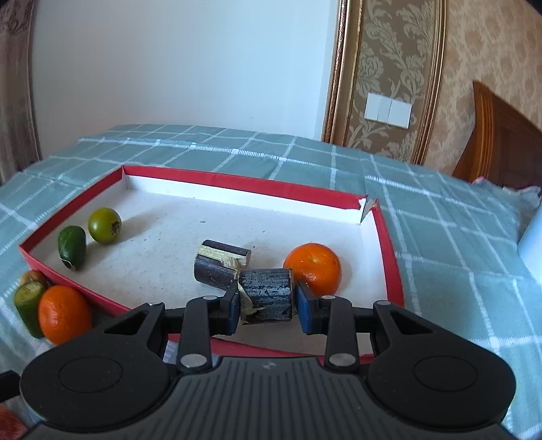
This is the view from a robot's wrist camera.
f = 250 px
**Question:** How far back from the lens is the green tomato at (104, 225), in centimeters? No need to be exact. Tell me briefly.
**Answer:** I'd estimate 20 centimetres.

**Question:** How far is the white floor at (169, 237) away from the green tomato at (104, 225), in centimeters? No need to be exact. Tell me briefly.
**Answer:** 7 centimetres or so.

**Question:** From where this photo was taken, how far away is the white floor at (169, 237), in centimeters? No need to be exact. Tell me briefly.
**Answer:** That's 23 centimetres.

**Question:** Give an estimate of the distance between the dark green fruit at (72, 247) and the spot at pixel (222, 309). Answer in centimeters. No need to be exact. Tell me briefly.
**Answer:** Roughly 17 centimetres in a straight line.

